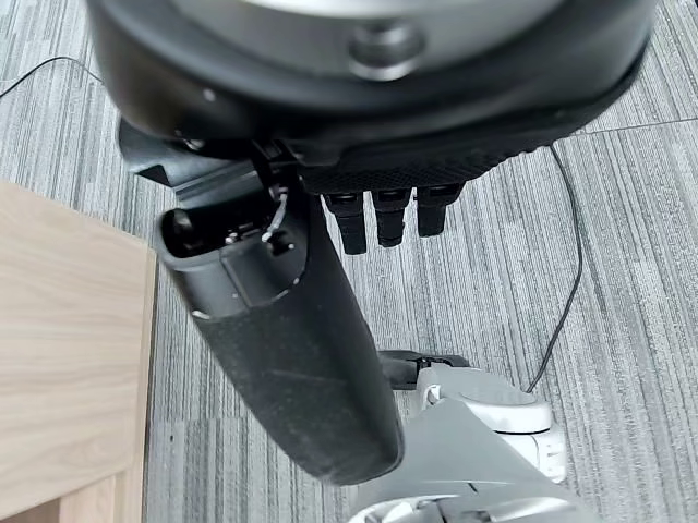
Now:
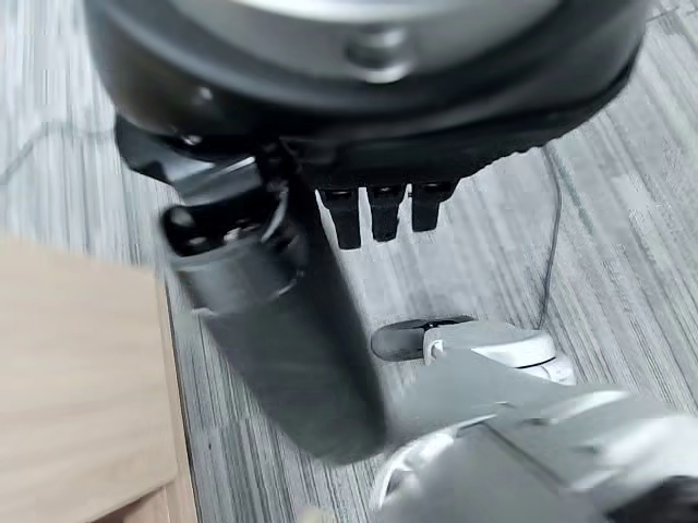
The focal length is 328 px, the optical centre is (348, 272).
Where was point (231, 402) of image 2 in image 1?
[205, 398]
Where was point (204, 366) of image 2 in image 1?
[183, 354]
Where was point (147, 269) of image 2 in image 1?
[143, 238]
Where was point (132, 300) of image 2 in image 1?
[121, 269]
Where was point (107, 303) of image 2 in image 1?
[95, 269]
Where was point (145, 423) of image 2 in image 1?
[109, 405]
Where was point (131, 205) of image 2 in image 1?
hidden
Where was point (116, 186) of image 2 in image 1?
hidden
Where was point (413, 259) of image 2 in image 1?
[426, 294]
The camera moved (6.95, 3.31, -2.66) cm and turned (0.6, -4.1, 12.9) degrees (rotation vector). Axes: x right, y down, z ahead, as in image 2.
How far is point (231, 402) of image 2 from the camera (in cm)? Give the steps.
In image 1: (205, 398)
Lens distortion: small
With the camera's turn undone = (205, 398) rotated by (-0.6, 4.1, -12.9) degrees = (262, 424)
Disparity in x = 262 - 231 = 31 px
Pixels from centre = 262 - 348 = -86 px
Depth = (focal length · move right - pixels from centre · move ahead) / disparity = (328 · 6.95 - (-86) · (-2.66)) / 31 = (2279.6 - 228.76) / 31 = 2050.84 / 31 = 66.2 cm
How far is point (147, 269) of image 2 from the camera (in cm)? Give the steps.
In image 1: (143, 238)
Lens distortion: small
With the camera's turn undone = (143, 238) rotated by (-0.6, 4.1, -12.9) degrees = (172, 285)
Disparity in x = 172 - 147 = 25 px
Pixels from centre = 172 - 348 = -176 px
Depth = (focal length · move right - pixels from centre · move ahead) / disparity = (328 · 6.95 - (-176) · (-2.66)) / 25 = (2279.6 - 468.16) / 25 = 1811.44 / 25 = 72.5 cm
